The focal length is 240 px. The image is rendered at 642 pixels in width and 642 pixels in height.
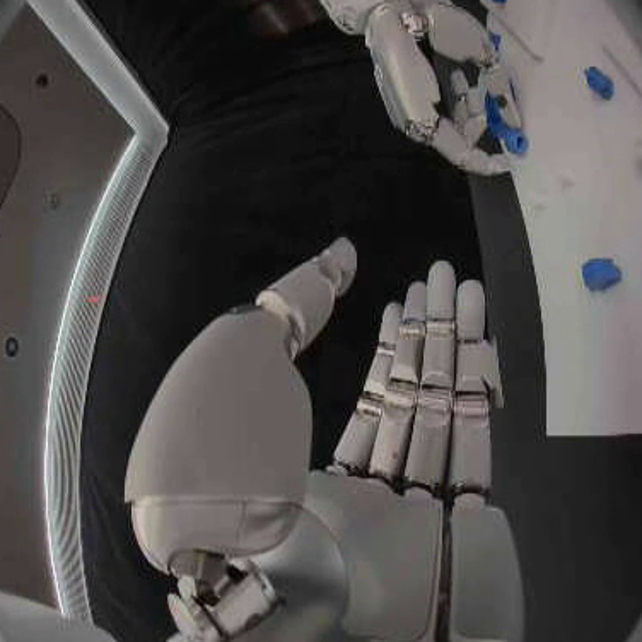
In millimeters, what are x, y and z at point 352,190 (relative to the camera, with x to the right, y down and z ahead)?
(94, -315, 664)

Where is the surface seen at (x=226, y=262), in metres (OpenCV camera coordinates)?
(-0.289, -0.147, 0.678)

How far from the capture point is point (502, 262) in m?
0.256

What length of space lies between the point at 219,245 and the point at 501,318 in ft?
2.449

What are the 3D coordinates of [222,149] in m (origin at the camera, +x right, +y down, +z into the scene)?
(-0.416, -0.594, 0.857)

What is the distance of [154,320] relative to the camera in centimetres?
68.5

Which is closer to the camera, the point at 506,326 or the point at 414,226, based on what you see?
the point at 506,326

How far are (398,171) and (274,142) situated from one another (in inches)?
18.72

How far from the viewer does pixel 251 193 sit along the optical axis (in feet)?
2.420

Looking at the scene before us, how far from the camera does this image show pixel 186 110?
39.96 inches

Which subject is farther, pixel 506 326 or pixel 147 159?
pixel 147 159

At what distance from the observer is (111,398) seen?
2.144ft

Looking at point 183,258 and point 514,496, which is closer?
point 514,496

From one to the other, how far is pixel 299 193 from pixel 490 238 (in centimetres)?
56.7

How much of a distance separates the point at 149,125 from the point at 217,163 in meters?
0.618

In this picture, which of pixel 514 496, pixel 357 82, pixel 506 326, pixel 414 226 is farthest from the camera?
pixel 357 82

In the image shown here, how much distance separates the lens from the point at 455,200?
0.589 m

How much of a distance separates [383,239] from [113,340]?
3.384ft

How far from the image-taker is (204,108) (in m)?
1.017

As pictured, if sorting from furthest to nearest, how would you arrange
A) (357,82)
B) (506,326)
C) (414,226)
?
1. (357,82)
2. (414,226)
3. (506,326)

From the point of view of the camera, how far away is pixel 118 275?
80.9cm

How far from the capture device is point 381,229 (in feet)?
1.997

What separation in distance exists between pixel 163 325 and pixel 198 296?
161mm
